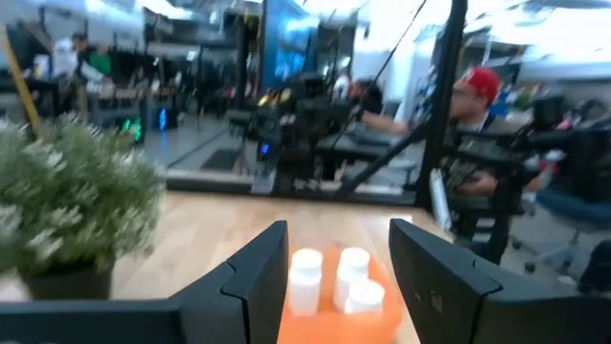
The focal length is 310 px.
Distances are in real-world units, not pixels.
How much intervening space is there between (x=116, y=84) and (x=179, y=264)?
15.759ft

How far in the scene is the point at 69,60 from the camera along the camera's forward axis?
3.791 meters

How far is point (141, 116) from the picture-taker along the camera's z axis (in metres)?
4.605

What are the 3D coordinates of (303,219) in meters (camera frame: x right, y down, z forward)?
(-0.011, 0.094, 0.664)

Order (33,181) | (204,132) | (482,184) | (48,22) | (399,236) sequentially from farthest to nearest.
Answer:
1. (204,132)
2. (48,22)
3. (482,184)
4. (33,181)
5. (399,236)

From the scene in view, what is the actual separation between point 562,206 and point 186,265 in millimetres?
2709

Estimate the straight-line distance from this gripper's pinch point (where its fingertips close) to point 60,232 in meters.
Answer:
0.255

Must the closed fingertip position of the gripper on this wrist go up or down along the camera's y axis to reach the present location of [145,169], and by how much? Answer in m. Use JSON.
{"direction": "up", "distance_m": 0.025}

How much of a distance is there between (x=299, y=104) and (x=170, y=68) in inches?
190.83

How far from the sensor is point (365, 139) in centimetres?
131.2

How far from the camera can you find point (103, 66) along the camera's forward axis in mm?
4147

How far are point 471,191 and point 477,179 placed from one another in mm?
38

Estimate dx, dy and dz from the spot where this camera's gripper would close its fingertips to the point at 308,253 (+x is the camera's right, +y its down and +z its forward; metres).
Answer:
(-0.009, 0.075, 0.262)

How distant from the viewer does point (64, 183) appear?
10.44 inches

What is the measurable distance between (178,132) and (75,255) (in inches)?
199.77

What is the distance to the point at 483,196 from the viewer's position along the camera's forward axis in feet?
2.801

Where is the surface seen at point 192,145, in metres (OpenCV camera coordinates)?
(-1.827, -0.464, 4.867)

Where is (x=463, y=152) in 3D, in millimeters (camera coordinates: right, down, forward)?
(396, -58, 785)

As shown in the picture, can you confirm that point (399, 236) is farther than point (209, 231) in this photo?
No

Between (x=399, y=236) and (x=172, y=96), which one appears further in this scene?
(x=172, y=96)

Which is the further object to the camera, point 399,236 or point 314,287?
point 314,287

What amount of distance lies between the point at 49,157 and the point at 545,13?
5.015 m

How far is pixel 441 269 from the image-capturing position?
0.071m

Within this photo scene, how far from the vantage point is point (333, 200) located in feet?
2.564

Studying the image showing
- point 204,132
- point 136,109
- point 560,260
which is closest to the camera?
point 560,260

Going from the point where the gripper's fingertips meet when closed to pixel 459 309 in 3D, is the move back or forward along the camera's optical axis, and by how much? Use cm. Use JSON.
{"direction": "back", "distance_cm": 4.4}

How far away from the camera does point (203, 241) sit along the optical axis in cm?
53.1
